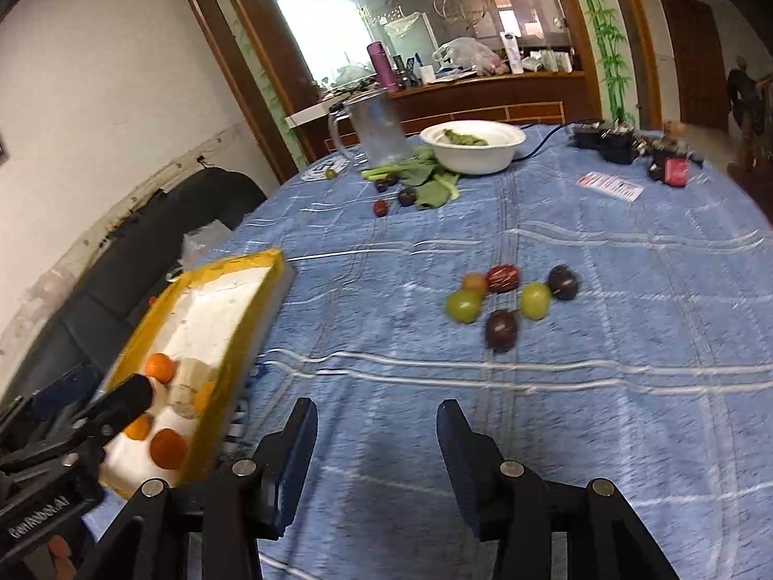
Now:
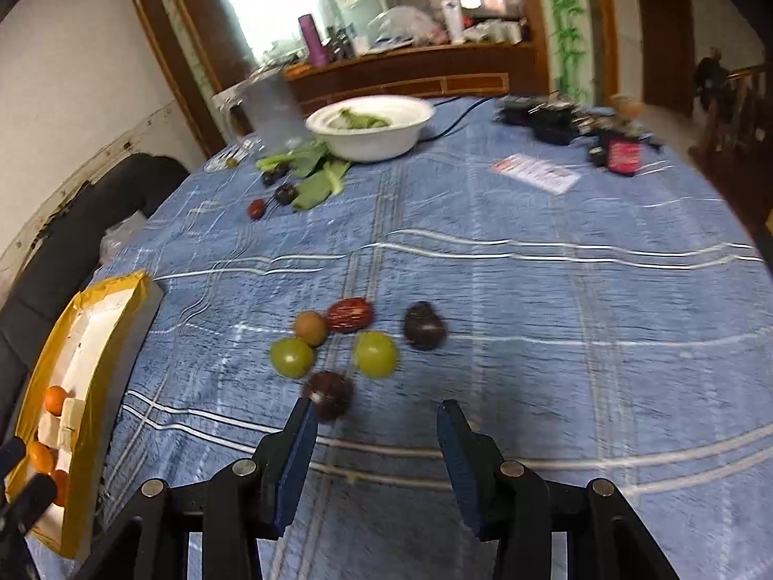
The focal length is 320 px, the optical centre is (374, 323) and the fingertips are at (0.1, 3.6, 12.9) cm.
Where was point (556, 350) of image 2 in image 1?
[652, 301]
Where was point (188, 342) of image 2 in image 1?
[352, 300]
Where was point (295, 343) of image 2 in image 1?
[470, 294]
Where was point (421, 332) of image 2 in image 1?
[563, 286]
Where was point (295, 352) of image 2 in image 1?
[471, 299]
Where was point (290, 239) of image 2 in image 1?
[427, 229]
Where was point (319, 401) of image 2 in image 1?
[502, 332]
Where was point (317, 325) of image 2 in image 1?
[483, 283]
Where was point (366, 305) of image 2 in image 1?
[516, 271]
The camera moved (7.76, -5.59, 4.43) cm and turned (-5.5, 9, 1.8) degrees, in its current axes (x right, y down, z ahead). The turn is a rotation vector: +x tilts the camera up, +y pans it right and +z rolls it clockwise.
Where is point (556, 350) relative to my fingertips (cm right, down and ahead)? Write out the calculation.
Same point in image 1: (652, 301)
Lens distortion: too large to triangulate
Depth by eye ≈ 15.6 cm
Right of the camera ≈ 10.0 cm
Down from the camera ≈ 1.5 cm
From the fingertips = (right, down, depth) − fingertips = (10.0, 1.5, 15.6) − (0.1, 3.6, 12.9) = (9.9, -2.1, 2.7) cm
Would closing now pinch that exact spot? no
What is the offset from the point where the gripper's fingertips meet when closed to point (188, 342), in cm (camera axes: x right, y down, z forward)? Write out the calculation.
Same point in image 1: (352, 300)
Lens distortion: too large to triangulate
Depth by eye ≈ 23.1 cm
Right of the camera ≈ -15.3 cm
Down from the camera ≈ 1.6 cm
From the fingertips = (right, down, depth) − fingertips = (-15.3, 1.6, 23.1) − (0.1, 3.6, 12.9) = (-15.4, -2.0, 10.2) cm
Would closing now pinch that exact spot? no
